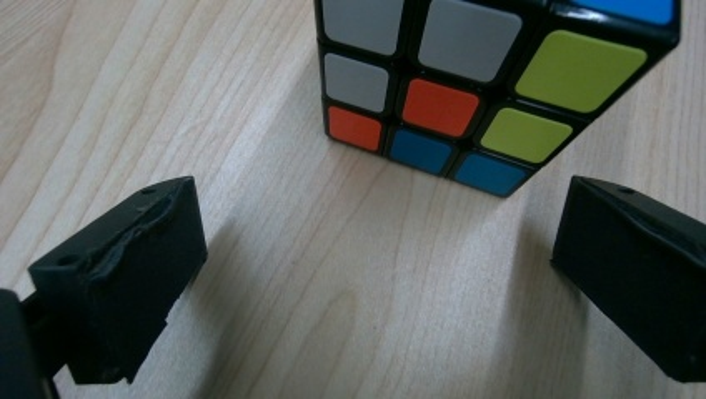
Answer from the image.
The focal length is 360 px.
Q1. I want to know how far the cube at (465, 82) is from the camera.
a. 0.042 meters
b. 0.095 meters
c. 0.143 meters
d. 0.064 meters
A1. d.

Q2. Which of the spot at (157, 211) and the spot at (227, 32) is at the front, depth-wise?
a. the spot at (157, 211)
b. the spot at (227, 32)
A2. a.

Q3. From where this photo was taken, how far away is the spot at (172, 122)?
a. 0.110 meters
b. 0.052 meters
A3. a.

Q4. I'd like the distance from the camera to the spot at (190, 120).
a. 0.066 meters
b. 0.110 meters
c. 0.181 meters
d. 0.299 meters
A4. b.

